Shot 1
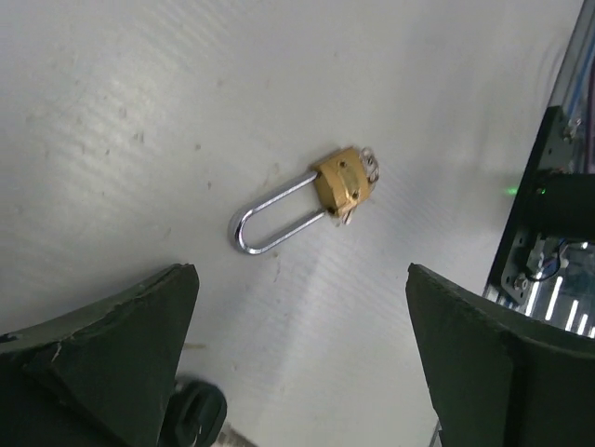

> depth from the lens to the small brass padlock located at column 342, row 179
Its depth is about 18.5 cm.
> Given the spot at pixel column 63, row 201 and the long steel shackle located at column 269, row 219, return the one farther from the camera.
The long steel shackle located at column 269, row 219, I'd say.
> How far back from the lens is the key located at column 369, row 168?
Somewhere near 20.5 cm.
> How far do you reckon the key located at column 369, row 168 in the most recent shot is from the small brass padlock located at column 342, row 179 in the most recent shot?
Around 2.8 cm, point to point.
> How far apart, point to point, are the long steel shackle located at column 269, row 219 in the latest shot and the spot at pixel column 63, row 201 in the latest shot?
Straight line: 8.4 cm.
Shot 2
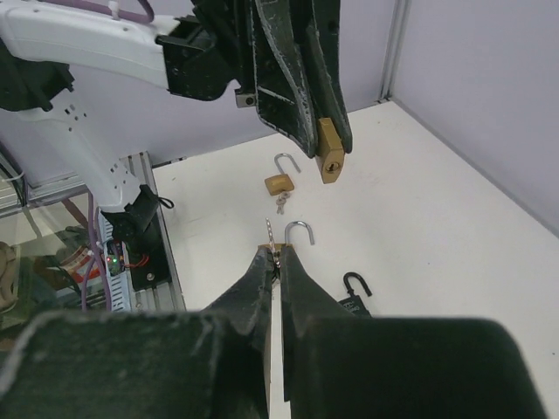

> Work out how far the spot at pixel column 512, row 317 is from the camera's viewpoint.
That's 55.4 cm.
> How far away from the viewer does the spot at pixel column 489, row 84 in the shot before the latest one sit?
Its depth is about 28.2 cm.
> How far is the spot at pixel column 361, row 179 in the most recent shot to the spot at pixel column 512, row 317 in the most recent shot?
It comes to 39.0 cm.
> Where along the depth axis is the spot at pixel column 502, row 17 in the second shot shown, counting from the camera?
About 64.9 cm from the camera.
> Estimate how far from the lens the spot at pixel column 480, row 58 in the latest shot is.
About 71.8 cm.
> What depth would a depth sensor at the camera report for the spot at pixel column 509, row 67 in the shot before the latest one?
Looks like 30.0 cm.
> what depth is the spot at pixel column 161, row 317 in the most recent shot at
Roughly 3.5 cm from the viewpoint.
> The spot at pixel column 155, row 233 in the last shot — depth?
Estimated at 66.3 cm.
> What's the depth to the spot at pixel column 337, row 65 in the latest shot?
I'd say 20.9 cm.
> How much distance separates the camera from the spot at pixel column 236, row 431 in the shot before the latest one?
Close to 17.7 cm.
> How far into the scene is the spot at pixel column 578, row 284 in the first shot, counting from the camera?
It's roughly 48.0 cm from the lens.
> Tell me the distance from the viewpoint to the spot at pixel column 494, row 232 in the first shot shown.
The depth is 31.5 cm.
